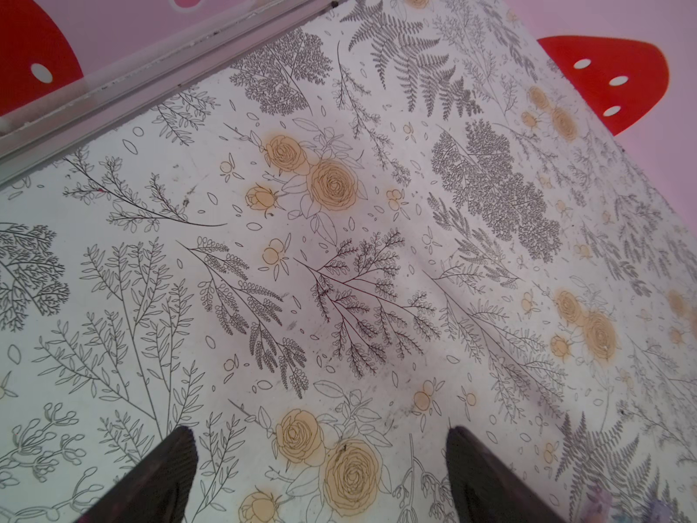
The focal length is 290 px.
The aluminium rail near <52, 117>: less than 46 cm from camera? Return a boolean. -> True
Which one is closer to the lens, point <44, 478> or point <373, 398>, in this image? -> Point <44, 478> is nearer.
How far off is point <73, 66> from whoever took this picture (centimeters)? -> About 19.6 cm from the camera.
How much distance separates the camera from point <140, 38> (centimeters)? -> It's about 22.0 cm away.
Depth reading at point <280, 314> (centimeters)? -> Close to 18.3 cm.
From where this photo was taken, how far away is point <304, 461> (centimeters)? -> 16.6 cm, roughly.
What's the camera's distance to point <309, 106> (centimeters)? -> Around 23.5 cm.
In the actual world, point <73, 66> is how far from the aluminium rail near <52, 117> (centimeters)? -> Somewhere around 3.7 cm.
